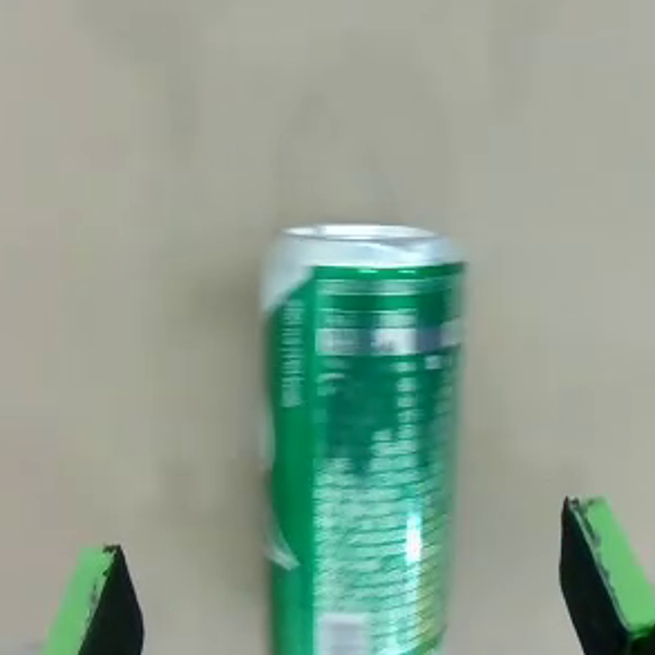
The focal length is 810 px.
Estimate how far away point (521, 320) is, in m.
0.242
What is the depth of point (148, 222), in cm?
23.3
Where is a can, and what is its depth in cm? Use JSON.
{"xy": [361, 300], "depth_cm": 18.8}
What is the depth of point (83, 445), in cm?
24.0
